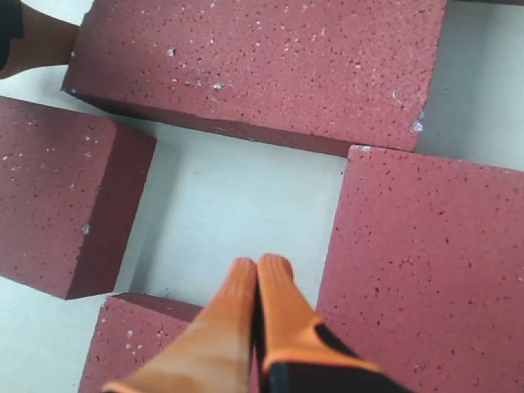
**how much left or right till im lined up with the brick at pixel (74, 168)**
left: 4.9 inches

**If the gripper moves 10 inches in the direction it points, is it still short of the brick at pixel (74, 168), or not?**
no

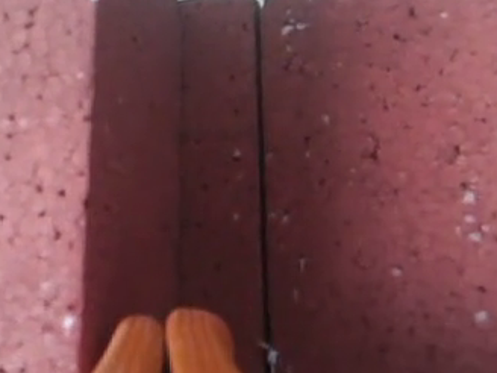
**how much left or right till im lined up with the brick at pixel (462, 108)**
right: 2.4 inches

**If the gripper moves 4.2 inches in the direction it points, is it still short of the brick at pixel (462, 108), or not?**
no

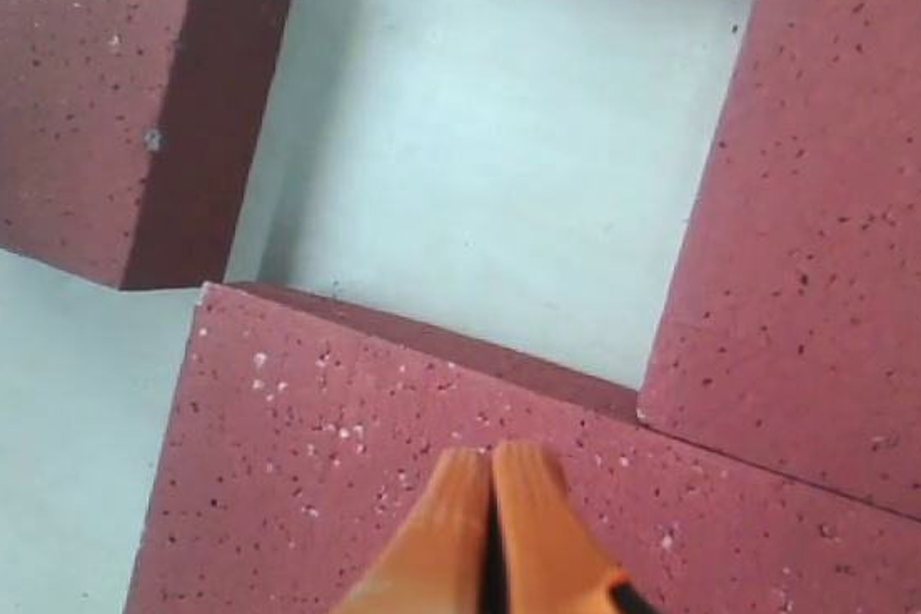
**how much left or right till im lined up with the brick at pixel (125, 39)**
left: 4.2 inches

**If the gripper moves 3.5 inches in the direction it points, is it still short of the brick at pixel (125, 39), or not?**
yes

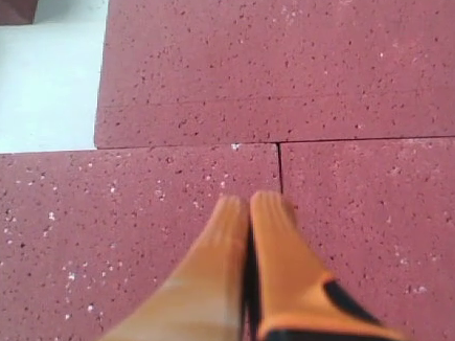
**how much left or right till im lined up with the brick at pixel (371, 50)**
right: 2.9 inches

**If the gripper moves 3 inches in the direction it points, is it still short of the brick at pixel (371, 50), or not?**
yes

